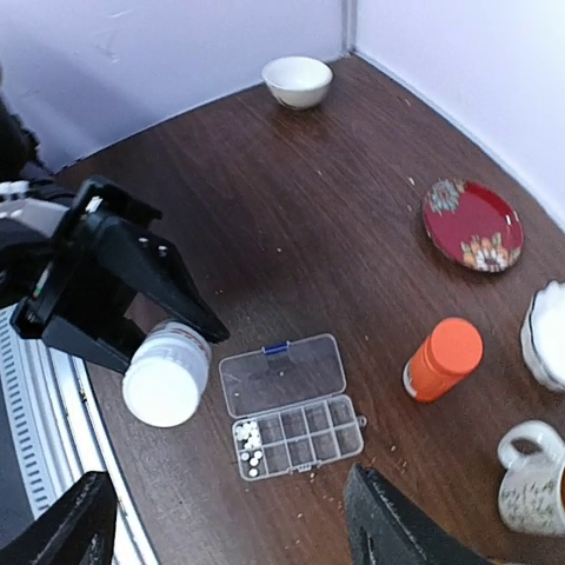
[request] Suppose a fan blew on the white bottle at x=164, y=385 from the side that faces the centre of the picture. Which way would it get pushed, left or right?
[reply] left
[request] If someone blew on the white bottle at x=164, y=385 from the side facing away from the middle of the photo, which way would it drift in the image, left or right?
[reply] right
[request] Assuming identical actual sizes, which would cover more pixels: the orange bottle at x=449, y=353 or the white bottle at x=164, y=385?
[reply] the white bottle
